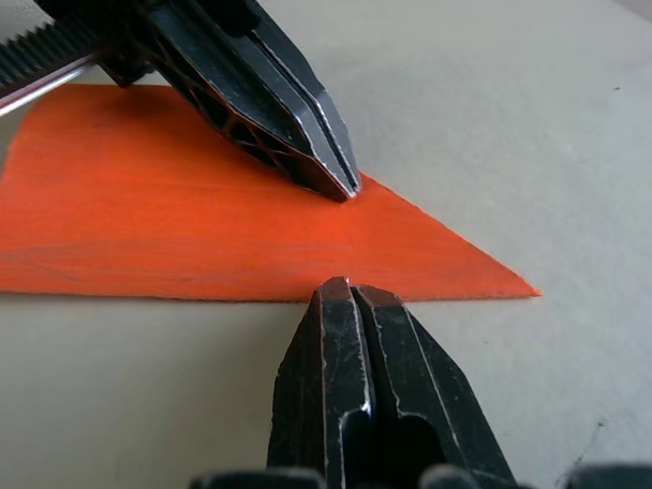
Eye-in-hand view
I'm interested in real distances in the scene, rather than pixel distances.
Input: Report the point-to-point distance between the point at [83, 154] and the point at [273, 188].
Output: 6.0 cm
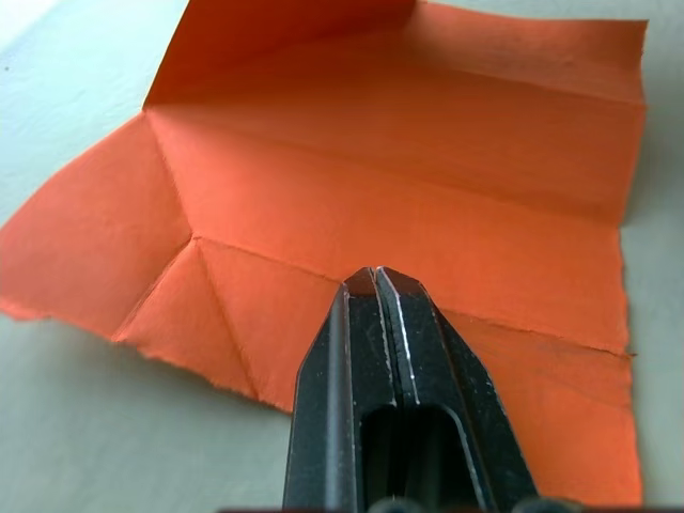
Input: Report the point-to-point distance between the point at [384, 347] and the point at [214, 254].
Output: 5.7 cm
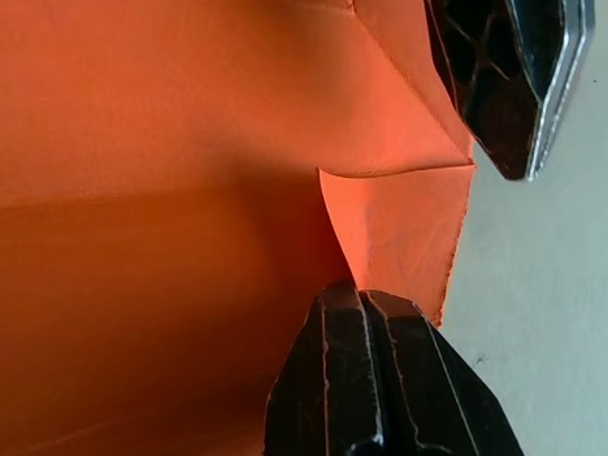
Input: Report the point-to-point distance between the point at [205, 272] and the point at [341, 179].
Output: 4.1 cm
